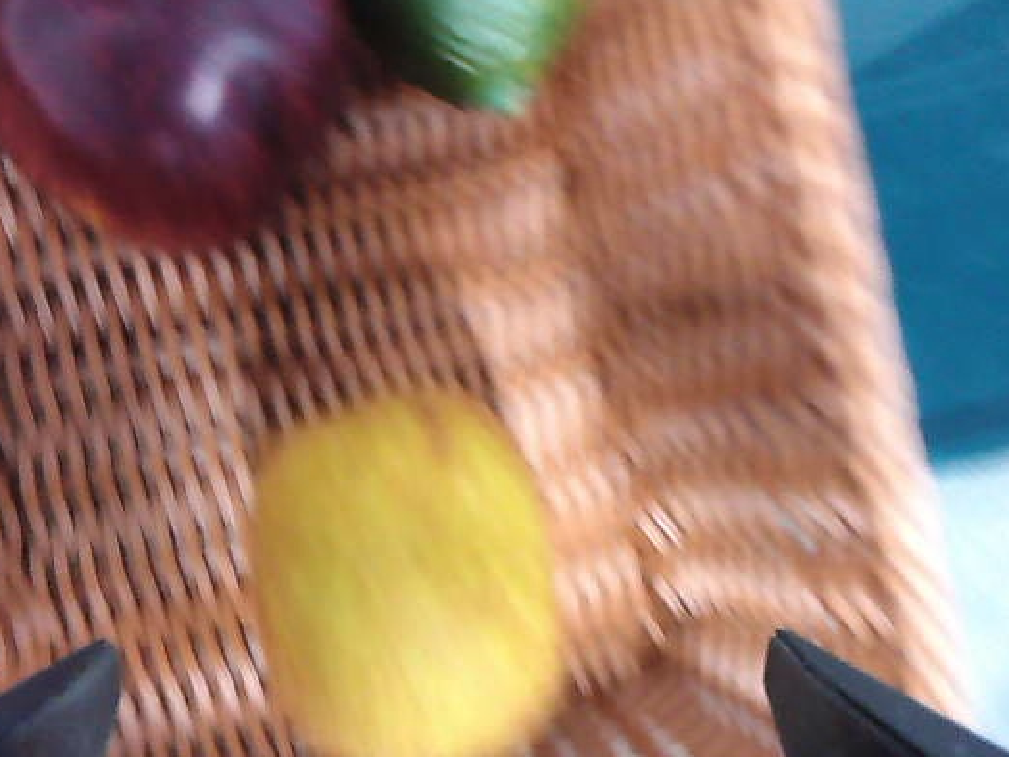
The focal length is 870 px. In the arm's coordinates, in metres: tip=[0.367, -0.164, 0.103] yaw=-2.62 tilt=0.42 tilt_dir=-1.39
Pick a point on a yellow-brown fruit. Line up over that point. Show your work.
Yellow-brown fruit: at (404, 586)
Where the gripper would land: (433, 632)
Offset right in the image ≈ -0.005 m
Offset up in the image ≈ 0.007 m
Image right, in the arm's axes = (cos(yaw), sin(yaw)) = (cos(-2.62), sin(-2.62)) = (-0.867, -0.498)
Image up, in the arm's axes = (-sin(yaw), cos(yaw)) = (0.498, -0.867)
Move = offset right × image right + offset up × image up = -0.005 × (-0.867, -0.498) + 0.007 × (0.498, -0.867) = (0.008, -0.004) m
Target = tip + move = (0.367, -0.164) + (0.008, -0.004) = (0.375, -0.168) m
Length of the move = √(0.008² + (-0.004)²) = 0.009 m
Lined up before moving (within 0.02 m)? 0.009 < 0.02, so yes
